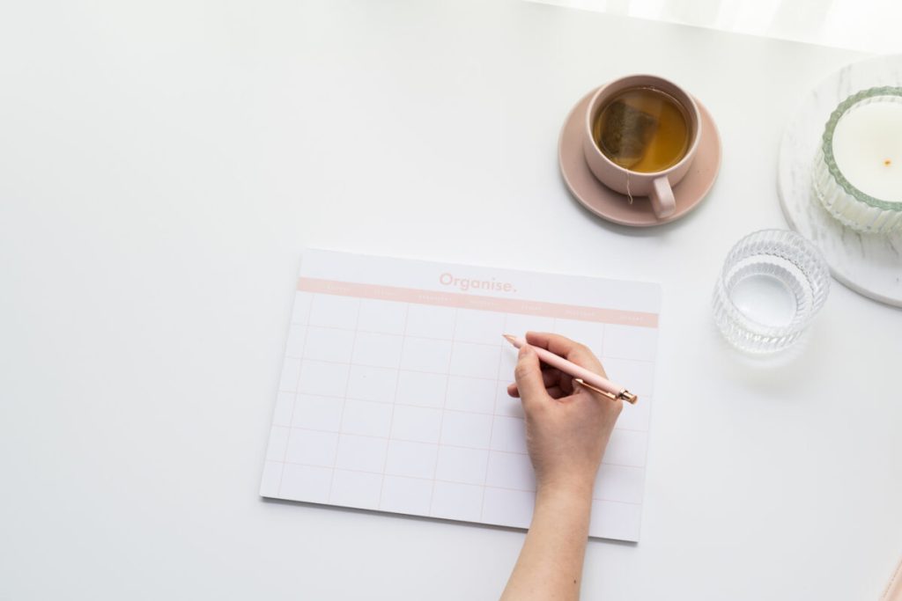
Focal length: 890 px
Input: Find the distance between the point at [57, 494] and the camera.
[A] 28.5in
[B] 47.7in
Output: A
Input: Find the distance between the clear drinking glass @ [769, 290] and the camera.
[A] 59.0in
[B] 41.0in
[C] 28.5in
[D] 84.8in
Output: C
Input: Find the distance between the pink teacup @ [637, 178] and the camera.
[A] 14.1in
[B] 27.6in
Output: B
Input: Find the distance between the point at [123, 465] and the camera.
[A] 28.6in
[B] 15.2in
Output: A
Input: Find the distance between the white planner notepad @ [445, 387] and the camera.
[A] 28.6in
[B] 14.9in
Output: A
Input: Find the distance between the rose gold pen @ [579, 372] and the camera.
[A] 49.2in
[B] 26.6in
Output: B
